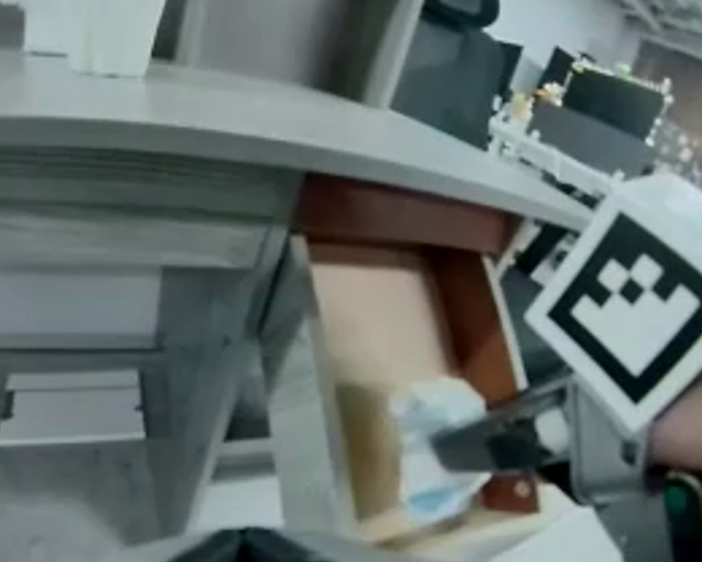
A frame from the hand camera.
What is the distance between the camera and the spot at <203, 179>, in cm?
19.5cm
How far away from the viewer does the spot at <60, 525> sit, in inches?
19.7in
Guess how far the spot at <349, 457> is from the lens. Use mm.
260mm
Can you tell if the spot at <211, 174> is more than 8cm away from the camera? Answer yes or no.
Yes
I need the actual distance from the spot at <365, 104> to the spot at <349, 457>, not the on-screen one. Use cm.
46.6cm
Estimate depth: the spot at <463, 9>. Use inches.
37.3in
